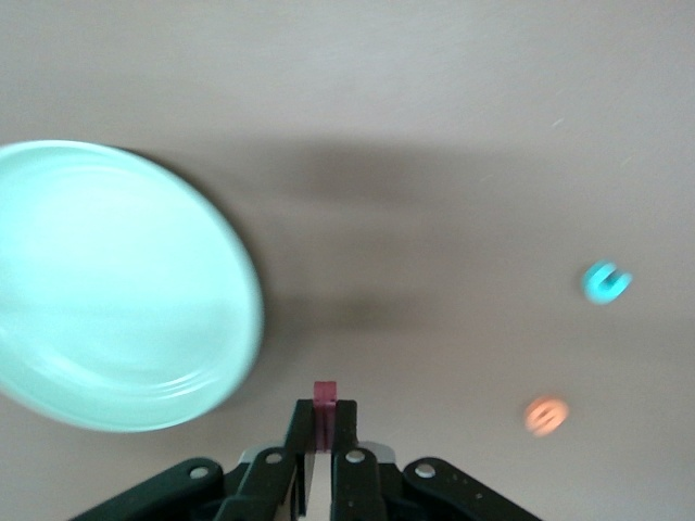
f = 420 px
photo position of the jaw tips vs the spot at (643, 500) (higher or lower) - Higher.
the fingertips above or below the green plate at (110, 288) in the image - Below.
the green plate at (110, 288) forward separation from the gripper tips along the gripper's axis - 11.6 centimetres.
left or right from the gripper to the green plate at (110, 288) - Left.
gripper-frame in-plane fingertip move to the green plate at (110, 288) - Left by 14.9 centimetres, then up by 3.7 centimetres.
